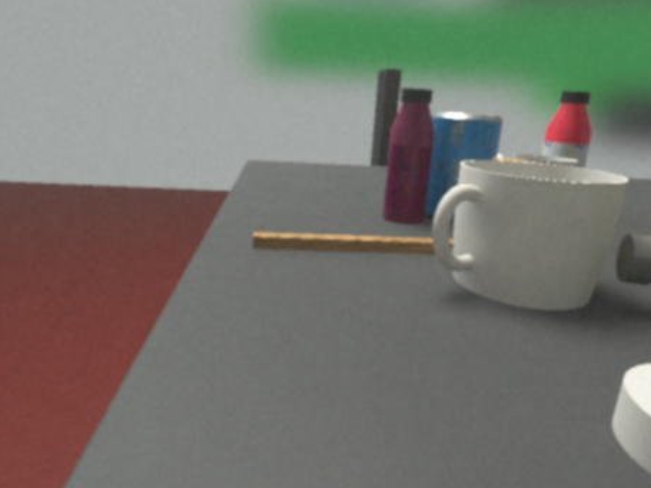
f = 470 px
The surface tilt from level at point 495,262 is 85°.
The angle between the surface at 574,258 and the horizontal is 86°.
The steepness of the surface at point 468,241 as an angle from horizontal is 85°.
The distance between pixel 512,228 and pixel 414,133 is 19.9 cm.
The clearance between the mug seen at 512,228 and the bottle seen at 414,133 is 11.1 cm.
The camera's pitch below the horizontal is 17°.
